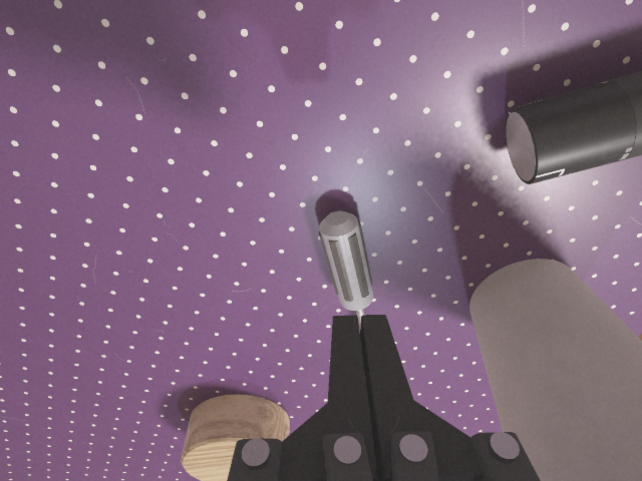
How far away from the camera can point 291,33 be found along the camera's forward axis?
0.125 metres

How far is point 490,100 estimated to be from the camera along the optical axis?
0.140 m

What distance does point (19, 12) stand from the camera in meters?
0.120

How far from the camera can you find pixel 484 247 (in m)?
0.181

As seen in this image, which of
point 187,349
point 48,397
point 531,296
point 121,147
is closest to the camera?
point 121,147

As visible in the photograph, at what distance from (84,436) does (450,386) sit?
24.2 centimetres

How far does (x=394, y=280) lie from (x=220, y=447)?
138mm

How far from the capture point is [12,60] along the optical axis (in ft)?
0.419

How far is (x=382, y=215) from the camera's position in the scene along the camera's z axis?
0.553 feet

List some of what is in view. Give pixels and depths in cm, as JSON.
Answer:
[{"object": "cylinder", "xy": [226, 428], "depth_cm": 22.8}, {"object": "battery", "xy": [577, 129], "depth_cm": 12.2}, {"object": "cup", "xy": [561, 372], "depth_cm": 13.9}, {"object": "screwdriver", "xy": [347, 261], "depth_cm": 16.2}]

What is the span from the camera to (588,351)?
0.141 m

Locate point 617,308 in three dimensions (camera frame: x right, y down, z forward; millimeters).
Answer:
(151, 35, 208)

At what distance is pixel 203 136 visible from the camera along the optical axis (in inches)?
5.71

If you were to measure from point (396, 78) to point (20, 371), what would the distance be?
24.7 centimetres

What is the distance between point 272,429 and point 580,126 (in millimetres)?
213

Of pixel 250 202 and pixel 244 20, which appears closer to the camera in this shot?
pixel 244 20

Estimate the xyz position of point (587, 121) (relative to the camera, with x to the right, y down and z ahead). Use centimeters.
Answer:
(7.9, -3.5, 12.2)
